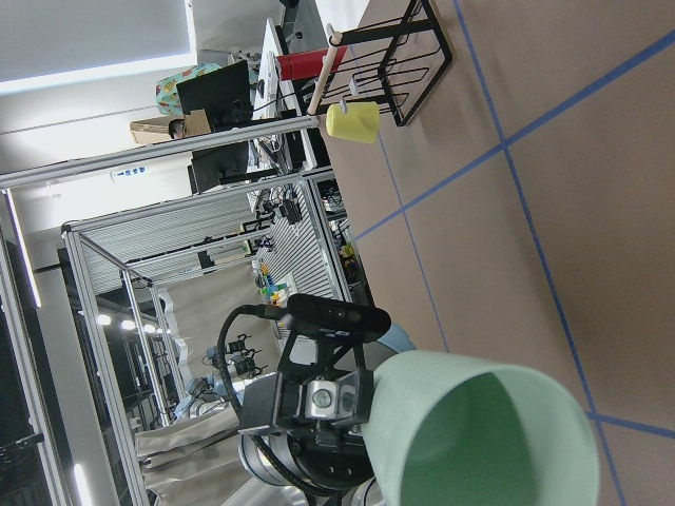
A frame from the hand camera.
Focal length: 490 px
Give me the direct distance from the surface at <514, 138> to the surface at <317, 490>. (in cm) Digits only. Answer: 53.6
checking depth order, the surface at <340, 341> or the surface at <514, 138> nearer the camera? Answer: surface at <340, 341>
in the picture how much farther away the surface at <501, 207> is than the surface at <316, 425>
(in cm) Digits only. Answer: 46.3
